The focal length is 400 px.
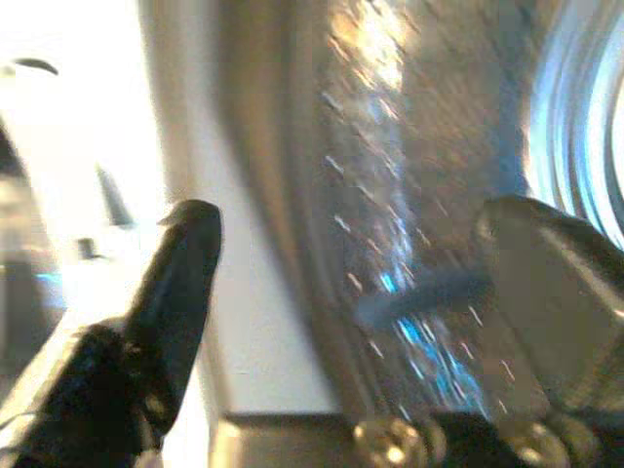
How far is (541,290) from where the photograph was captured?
77 millimetres

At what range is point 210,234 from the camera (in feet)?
0.296

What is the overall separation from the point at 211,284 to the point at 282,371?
0.188 m

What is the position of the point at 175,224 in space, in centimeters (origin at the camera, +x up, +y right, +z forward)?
(0.1, -2.7, 7.8)

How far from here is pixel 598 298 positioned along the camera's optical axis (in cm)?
6.3

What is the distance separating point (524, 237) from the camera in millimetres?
84

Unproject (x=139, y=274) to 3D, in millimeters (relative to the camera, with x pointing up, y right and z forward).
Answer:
(-7, -29, 66)

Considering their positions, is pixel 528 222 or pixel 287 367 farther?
pixel 287 367

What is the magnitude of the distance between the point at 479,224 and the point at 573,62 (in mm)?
504

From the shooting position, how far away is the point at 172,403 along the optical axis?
6.6 centimetres

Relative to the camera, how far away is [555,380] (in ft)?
0.234

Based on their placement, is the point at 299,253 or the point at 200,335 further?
the point at 299,253

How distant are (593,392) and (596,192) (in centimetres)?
56.4

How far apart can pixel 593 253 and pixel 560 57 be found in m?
0.515

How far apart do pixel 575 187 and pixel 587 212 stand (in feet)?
0.120

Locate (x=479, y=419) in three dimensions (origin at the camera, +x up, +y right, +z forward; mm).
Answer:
(-24, 21, 50)

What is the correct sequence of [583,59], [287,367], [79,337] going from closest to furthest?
[79,337], [287,367], [583,59]

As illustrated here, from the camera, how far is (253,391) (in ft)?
0.812

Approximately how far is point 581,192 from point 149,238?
58.6 cm

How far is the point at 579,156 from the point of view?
507 millimetres

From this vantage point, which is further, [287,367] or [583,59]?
[583,59]

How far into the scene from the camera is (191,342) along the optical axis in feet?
0.243

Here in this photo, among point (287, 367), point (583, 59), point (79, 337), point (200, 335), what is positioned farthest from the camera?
point (583, 59)
